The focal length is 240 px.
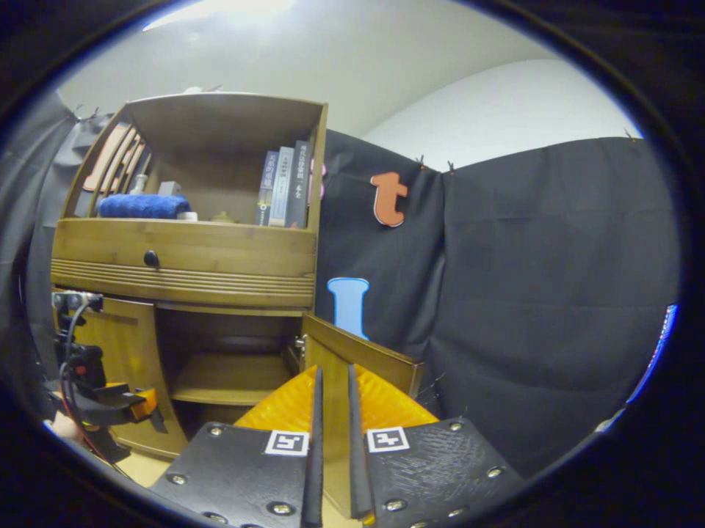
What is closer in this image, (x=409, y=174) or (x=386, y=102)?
(x=409, y=174)

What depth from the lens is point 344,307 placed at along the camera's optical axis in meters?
0.754

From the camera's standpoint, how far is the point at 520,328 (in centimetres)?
59.5

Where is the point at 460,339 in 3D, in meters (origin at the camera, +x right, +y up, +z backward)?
(0.413, -0.317, -0.785)

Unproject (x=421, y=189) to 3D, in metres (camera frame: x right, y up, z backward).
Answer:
(0.311, 0.372, -0.963)

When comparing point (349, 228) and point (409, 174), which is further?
point (409, 174)

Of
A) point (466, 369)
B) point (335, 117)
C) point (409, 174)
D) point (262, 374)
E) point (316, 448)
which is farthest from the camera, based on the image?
point (335, 117)

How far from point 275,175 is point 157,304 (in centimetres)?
37.9

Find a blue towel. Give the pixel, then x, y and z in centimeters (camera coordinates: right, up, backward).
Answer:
(144,206), at (-33.3, 11.1, -25.9)

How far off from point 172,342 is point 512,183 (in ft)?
4.088

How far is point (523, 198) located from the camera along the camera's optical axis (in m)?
0.658

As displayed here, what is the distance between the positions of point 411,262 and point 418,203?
29.8cm

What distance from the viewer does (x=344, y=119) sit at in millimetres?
2093

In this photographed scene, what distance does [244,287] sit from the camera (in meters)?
0.306

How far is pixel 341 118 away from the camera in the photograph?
81.34 inches

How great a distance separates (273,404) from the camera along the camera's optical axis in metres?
0.090

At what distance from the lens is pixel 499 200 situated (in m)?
0.743

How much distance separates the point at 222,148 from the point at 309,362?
2.361 ft
